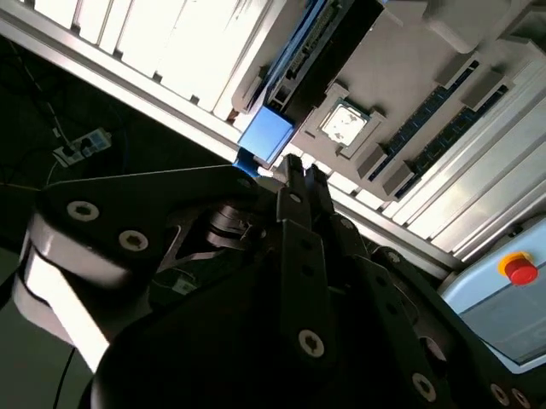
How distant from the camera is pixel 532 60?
0.30 metres

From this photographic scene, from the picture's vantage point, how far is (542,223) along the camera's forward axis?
0.36 metres

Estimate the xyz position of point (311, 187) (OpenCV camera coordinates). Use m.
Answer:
(0.017, -0.007, 0.147)

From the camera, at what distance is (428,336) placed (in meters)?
0.10

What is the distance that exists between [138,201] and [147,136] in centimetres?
125.1

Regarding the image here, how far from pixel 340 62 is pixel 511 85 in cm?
21.2

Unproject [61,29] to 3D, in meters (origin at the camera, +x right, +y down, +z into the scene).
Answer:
(-0.189, -0.156, 0.300)

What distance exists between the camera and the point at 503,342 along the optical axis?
466mm

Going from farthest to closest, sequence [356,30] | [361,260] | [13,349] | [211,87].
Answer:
[13,349], [211,87], [356,30], [361,260]

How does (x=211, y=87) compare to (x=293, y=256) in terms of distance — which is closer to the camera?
(x=293, y=256)

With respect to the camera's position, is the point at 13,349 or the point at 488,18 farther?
the point at 13,349

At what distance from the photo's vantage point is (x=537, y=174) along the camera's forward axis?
0.36 meters

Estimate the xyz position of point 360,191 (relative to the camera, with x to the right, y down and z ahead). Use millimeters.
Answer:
(101, -13, 384)

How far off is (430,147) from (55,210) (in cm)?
33.8

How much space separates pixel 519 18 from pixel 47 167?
58.60 inches

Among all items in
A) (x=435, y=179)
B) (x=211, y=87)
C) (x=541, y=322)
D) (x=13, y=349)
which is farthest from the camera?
(x=13, y=349)

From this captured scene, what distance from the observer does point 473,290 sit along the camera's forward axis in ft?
1.35

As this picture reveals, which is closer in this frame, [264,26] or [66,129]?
[264,26]

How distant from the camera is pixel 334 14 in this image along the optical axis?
155mm

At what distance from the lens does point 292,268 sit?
8.2 centimetres

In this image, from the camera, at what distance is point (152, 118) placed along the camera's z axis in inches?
13.48

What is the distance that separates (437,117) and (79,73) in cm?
34.7

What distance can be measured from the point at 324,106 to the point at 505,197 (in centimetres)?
24.2
